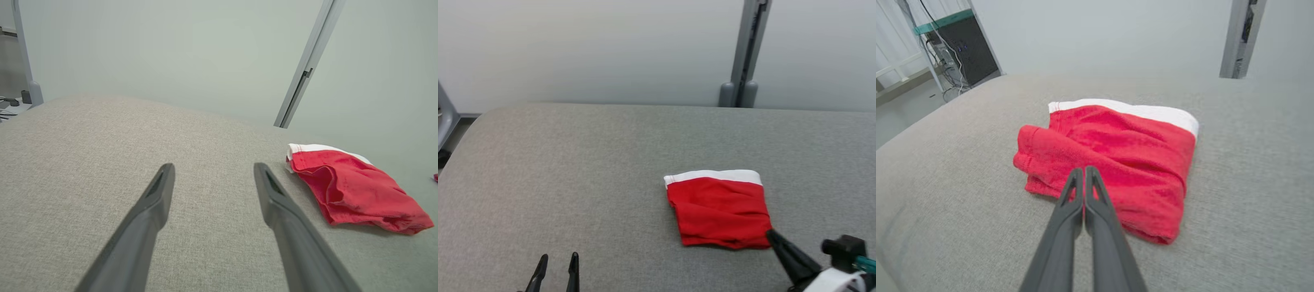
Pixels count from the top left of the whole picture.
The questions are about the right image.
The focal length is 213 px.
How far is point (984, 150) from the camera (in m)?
0.327
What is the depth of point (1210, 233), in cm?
16.7
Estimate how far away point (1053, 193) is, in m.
0.204
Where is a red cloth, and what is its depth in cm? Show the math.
Pixel: (1124, 154)
Opposite edges: (1017, 148), (1186, 179)
Span in pixels = sqrt((1186 - 1017)^2 + (179 - 148)^2) = 172 px
True span: about 16.2 cm
Distance from the camera = focal length * true span / span in pixels = 213 * 16.2 / 172 = 20.1 cm
